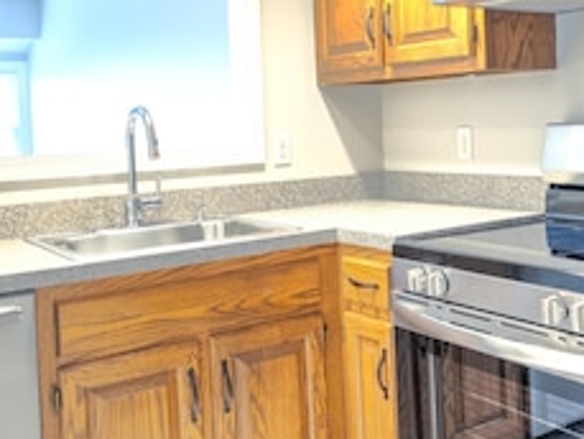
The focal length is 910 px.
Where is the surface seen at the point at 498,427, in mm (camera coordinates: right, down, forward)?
(451, 452, 1918)

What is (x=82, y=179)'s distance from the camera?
282 cm

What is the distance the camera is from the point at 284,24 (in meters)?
3.15

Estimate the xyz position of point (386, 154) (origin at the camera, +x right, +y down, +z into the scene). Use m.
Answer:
(0.36, -0.24, 3.34)

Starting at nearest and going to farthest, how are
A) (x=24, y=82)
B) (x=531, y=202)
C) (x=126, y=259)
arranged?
(x=126, y=259) → (x=531, y=202) → (x=24, y=82)

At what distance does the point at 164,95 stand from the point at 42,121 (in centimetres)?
244

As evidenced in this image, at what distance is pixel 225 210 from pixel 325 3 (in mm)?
769

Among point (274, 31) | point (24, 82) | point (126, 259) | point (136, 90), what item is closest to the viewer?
point (126, 259)

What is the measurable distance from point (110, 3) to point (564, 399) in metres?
5.16

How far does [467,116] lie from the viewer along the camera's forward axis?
2911mm

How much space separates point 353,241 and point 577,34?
86 cm

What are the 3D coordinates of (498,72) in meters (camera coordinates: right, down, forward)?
(0.59, -0.42, 2.54)

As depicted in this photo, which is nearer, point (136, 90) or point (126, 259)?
point (126, 259)

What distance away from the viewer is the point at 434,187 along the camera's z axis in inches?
121

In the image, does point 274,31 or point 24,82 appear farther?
point 24,82

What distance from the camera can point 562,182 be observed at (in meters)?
2.41

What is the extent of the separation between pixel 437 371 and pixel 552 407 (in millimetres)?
387

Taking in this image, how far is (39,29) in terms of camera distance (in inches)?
307

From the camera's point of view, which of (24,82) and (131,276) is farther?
(24,82)

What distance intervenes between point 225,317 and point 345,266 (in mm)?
365

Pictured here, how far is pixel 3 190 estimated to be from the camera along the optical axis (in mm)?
2682

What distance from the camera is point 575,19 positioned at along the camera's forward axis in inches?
98.2

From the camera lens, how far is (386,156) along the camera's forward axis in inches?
131
